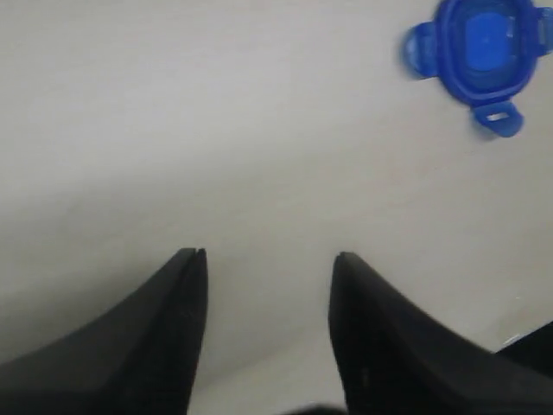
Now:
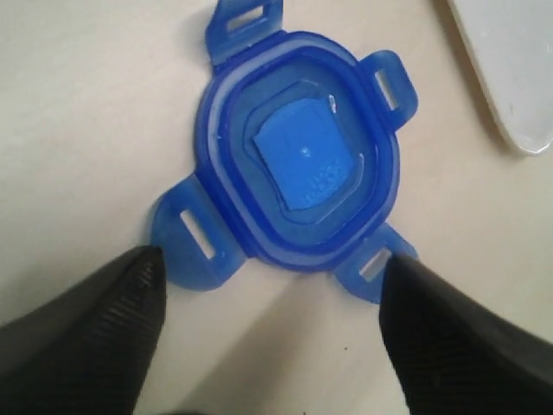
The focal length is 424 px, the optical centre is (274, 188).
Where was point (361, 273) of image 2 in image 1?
[487, 117]
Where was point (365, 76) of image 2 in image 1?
[534, 16]
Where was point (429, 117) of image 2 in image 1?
out of view
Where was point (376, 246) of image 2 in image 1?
[500, 109]
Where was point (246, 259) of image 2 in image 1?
[435, 76]
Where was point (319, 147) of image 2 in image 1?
[493, 42]
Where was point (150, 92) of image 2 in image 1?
out of view
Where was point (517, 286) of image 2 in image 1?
out of view
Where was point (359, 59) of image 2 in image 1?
[534, 6]
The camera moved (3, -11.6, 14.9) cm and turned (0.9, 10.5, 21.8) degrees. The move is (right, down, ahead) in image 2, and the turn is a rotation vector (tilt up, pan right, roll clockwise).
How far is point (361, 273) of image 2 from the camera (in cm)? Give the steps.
Match in image 1: (487, 117)
Lens distortion: small
With the camera's turn undone = (487, 117) rotated by (-0.9, -10.5, -21.8) degrees = (362, 73)
Shift in y = 73 - 273 = -200 px
Pixels from centre = 73 - 188 = -115 px
Depth = (focal length * move down - pixels from centre * move ahead) / shift = (424 * (-11.6) - (-115) * 14.9) / (-200) = (-4918.4 - (-1713.5)) / (-200) = -3204.9 / (-200) = 16.0 cm
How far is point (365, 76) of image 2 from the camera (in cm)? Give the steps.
Match in image 1: (534, 16)
Lens distortion: small
With the camera's turn undone = (534, 16) rotated by (-0.9, -10.5, -21.8) degrees = (365, -28)
Shift in y = -28 - 76 = -104 px
Pixels from centre = -28 - 188 = -216 px
Depth = (focal length * move down - pixels from centre * move ahead) / shift = (424 * (-11.6) - (-216) * 14.9) / (-104) = (-4918.4 - (-3218.4)) / (-104) = -1700 / (-104) = 16.3 cm
